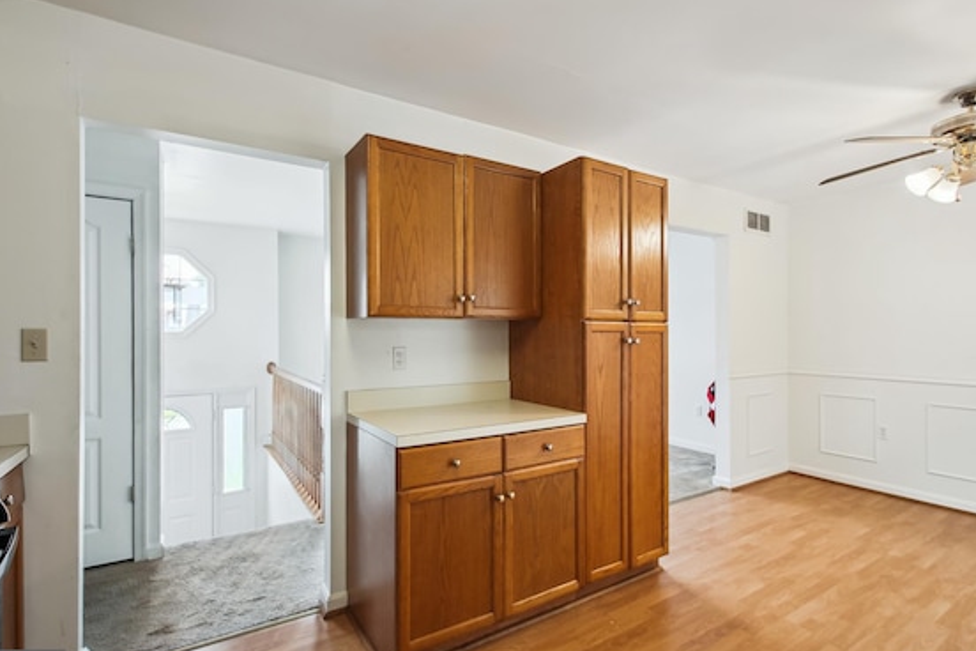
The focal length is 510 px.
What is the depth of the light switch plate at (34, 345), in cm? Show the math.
Endpoints: (34, 327), (34, 362)
True span: about 12.5 cm
Apparent span = 362 - 327 = 35 px
Distance = focal length * true span / apparent span = 510 * 12.5 / 35 = 182.1 cm
